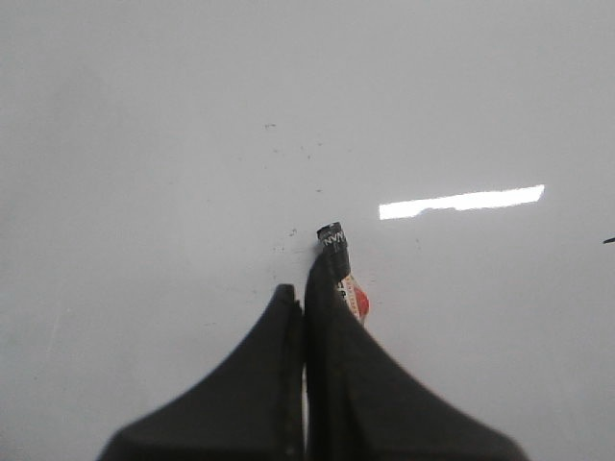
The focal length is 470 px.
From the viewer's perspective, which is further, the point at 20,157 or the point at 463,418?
the point at 20,157

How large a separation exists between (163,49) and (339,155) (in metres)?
0.18

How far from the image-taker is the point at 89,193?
1.361ft

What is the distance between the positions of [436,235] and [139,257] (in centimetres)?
25.1

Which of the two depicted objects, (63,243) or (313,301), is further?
(63,243)

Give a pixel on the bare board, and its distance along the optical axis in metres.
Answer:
(145,144), 0.412 metres

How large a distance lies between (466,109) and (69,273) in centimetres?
36.4

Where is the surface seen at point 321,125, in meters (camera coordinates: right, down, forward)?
(0.011, -0.071, 0.398)

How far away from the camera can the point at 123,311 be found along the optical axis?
1.331ft

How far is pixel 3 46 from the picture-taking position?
17.06 inches

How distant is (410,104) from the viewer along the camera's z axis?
1.284 feet

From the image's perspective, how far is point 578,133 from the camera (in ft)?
1.23

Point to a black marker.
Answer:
(332, 235)

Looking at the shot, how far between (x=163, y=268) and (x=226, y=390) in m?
0.35

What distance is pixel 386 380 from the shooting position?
0.250 feet

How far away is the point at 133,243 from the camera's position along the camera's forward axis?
16.06 inches

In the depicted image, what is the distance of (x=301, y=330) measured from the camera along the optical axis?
0.375 ft

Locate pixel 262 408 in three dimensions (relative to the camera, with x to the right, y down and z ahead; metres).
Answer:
(-0.006, 0.028, 0.066)

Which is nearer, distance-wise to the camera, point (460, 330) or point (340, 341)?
point (340, 341)
